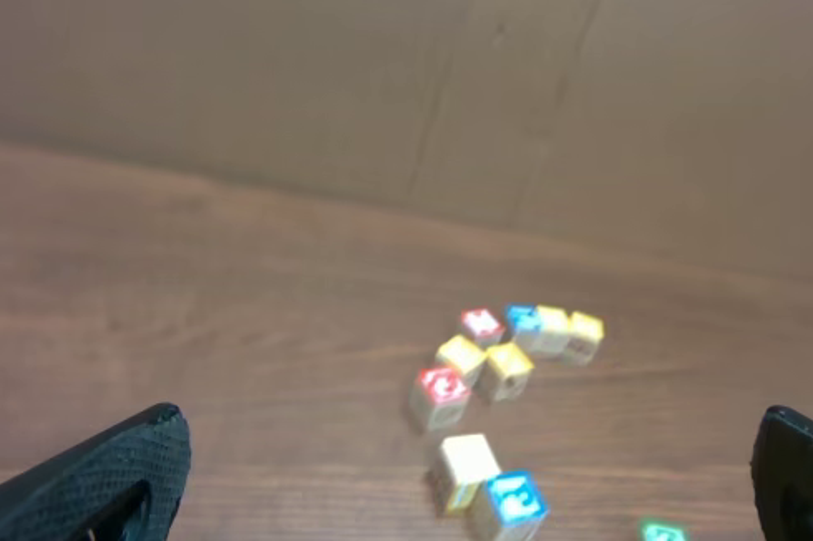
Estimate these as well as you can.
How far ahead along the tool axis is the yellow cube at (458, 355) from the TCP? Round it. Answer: Approx. 26 centimeters.
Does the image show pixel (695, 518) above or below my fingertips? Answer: Below.
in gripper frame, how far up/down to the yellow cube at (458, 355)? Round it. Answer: 18 centimeters down.
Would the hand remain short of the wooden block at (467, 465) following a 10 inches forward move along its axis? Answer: no
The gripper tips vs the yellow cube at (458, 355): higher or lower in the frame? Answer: Lower.
